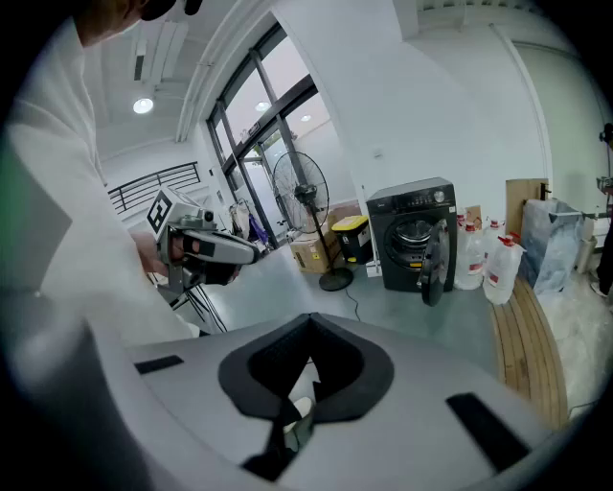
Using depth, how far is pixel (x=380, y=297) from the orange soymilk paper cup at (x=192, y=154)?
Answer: The camera can't see the orange soymilk paper cup from here.
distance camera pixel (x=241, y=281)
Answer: Depth: 272.1 cm.
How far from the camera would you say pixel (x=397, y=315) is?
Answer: 97.5 cm from the camera.
